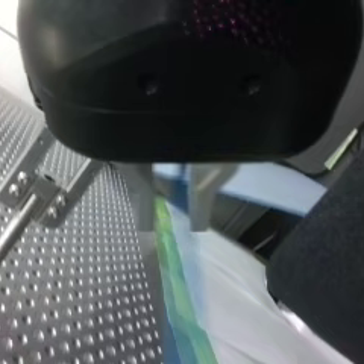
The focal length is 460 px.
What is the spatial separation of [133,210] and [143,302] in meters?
0.241

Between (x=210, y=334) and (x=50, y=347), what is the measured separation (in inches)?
8.71

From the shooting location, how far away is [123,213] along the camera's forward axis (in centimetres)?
62.5

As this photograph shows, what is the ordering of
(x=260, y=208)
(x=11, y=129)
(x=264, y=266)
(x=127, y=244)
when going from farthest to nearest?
(x=260, y=208)
(x=264, y=266)
(x=11, y=129)
(x=127, y=244)

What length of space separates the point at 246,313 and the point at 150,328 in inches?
10.34

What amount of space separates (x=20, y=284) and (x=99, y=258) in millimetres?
130

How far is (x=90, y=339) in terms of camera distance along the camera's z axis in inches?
13.24

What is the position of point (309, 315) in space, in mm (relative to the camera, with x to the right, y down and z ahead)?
(221, 231, 819)

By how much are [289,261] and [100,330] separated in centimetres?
58.2

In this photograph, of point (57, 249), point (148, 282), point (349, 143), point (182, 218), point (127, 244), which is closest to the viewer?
point (57, 249)

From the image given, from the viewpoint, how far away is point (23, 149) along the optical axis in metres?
0.586

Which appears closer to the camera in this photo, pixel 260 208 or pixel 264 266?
pixel 264 266

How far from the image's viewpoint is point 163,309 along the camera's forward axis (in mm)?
454

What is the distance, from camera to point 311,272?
0.839 metres

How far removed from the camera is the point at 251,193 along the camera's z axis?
2.933 ft

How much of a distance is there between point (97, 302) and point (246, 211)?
1110 millimetres

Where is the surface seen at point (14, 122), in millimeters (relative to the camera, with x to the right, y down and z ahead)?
(-245, -88, 659)

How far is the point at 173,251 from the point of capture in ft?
2.056

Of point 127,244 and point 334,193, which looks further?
point 334,193

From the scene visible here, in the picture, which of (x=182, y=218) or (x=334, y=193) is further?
(x=334, y=193)

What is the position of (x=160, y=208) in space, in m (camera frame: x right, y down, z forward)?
(-0.036, 0.044, 0.762)

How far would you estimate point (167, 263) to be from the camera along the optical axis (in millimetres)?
572

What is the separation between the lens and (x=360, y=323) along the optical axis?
77.6cm
